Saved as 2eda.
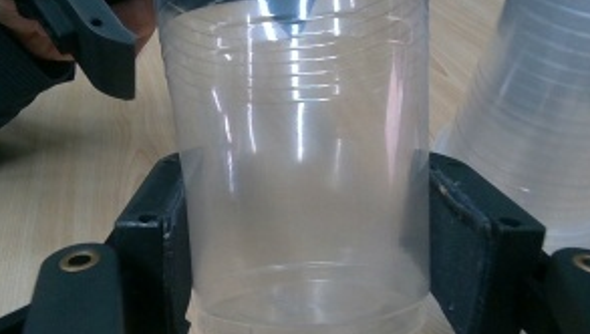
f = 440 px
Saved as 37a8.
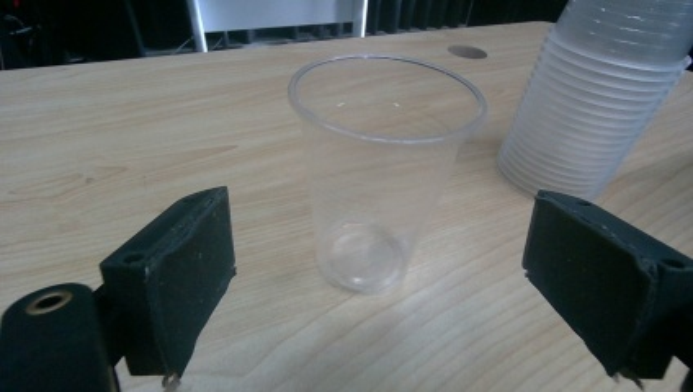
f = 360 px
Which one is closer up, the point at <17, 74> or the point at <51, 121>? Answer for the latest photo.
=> The point at <51, 121>.
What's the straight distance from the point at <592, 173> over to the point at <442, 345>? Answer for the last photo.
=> 144 mm.
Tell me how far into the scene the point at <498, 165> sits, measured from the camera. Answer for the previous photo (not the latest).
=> 156 mm.
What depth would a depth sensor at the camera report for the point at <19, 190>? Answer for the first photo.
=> 295 mm.
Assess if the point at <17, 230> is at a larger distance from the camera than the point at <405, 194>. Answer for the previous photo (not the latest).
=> Yes.
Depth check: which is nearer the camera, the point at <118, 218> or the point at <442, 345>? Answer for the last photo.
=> The point at <442, 345>.
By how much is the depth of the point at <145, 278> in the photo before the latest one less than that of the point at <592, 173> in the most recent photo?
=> 139 mm.
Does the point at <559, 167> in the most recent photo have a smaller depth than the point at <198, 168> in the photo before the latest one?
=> No.
